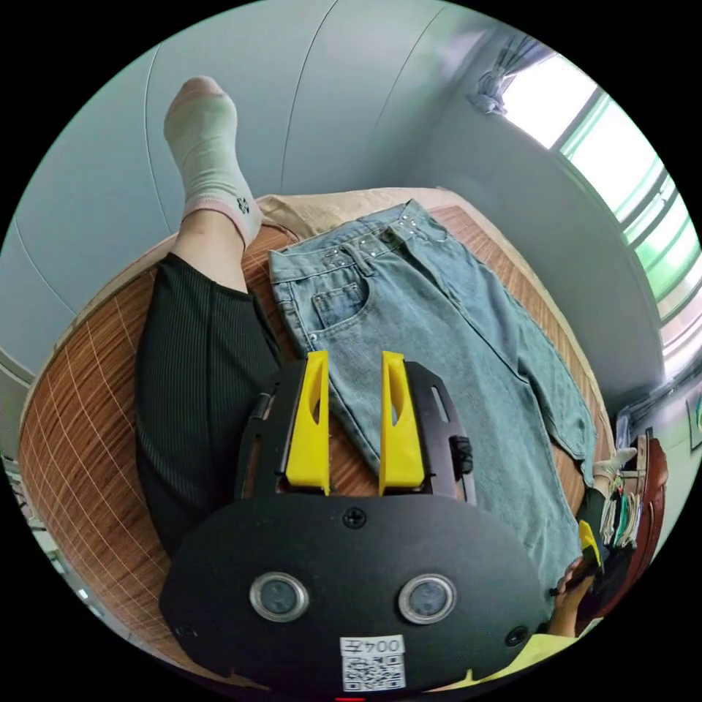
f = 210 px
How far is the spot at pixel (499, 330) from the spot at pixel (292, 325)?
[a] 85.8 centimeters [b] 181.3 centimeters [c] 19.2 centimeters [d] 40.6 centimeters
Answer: [d]
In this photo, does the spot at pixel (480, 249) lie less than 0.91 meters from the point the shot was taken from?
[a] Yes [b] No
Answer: [a]
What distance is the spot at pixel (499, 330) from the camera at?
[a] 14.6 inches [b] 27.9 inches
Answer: [a]
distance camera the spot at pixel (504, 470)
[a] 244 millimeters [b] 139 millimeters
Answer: [a]
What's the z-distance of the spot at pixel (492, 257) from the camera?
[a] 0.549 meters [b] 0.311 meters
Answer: [a]
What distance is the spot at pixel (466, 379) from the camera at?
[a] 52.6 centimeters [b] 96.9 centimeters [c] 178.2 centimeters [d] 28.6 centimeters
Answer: [d]
